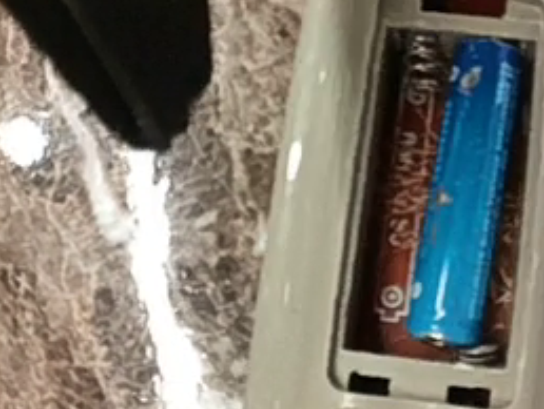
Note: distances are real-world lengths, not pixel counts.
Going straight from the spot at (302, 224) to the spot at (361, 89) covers 21 millimeters.
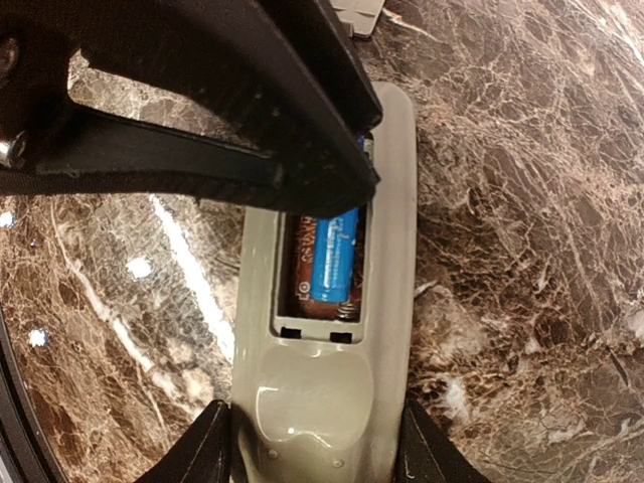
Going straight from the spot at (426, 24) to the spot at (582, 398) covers 157 millimeters.
